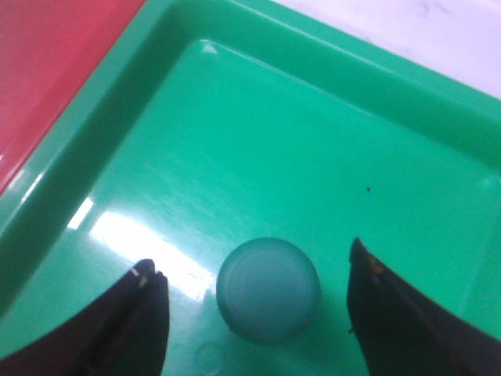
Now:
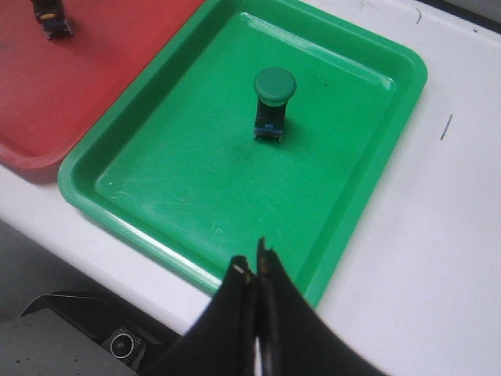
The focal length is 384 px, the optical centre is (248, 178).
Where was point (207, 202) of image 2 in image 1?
out of view
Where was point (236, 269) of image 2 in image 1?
on the gripper
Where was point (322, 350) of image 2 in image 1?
on the gripper
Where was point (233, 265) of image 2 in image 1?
on the gripper
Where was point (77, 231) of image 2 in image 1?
out of view
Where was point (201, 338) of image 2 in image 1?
on the gripper
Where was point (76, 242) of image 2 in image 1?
out of view
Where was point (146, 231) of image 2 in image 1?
out of view
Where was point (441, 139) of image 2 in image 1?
out of view
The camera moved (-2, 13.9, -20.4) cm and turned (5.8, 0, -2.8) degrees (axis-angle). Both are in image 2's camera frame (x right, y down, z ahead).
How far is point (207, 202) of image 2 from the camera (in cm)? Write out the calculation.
In image 1: out of view, so can't triangulate
Depth ≈ 37.2 cm
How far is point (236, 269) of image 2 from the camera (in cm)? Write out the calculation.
In image 1: it moves with the camera, so can't triangulate
Depth ≈ 10.0 cm
